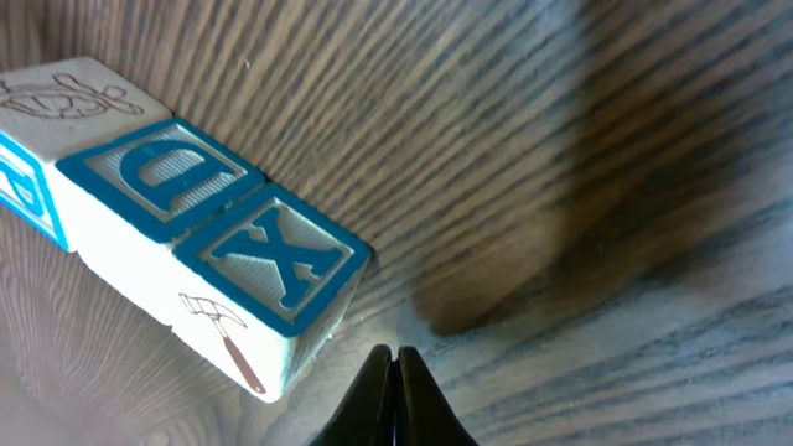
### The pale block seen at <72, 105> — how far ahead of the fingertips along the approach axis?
1.7 centimeters

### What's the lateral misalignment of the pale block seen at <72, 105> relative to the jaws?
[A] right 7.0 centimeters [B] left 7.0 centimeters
B

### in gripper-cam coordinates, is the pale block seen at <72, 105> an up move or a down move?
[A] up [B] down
A

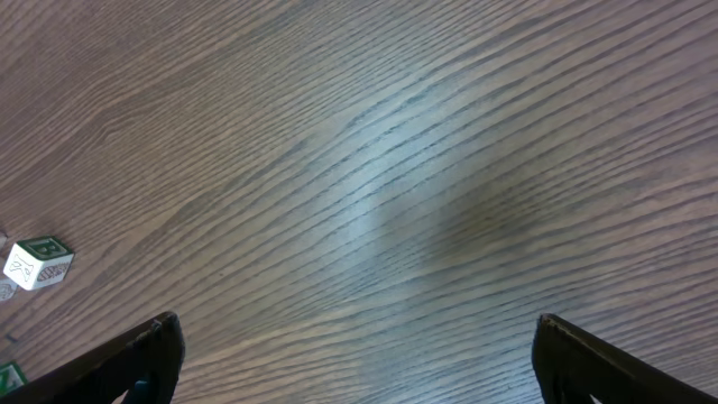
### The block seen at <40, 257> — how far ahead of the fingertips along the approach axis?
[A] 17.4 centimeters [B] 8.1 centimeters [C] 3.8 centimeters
A

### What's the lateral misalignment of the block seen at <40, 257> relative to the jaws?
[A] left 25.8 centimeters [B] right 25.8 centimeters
A

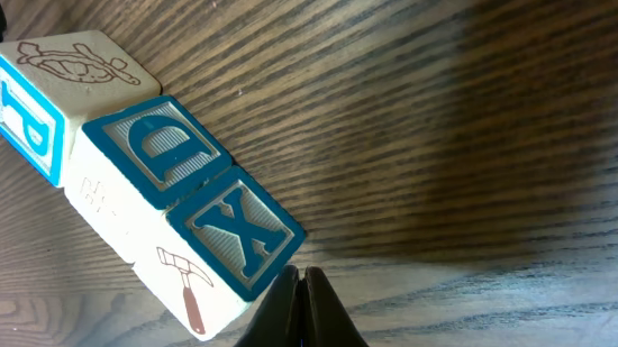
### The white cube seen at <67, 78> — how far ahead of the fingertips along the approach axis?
2.1 centimeters

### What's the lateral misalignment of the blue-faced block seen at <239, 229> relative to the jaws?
left 1.5 centimeters

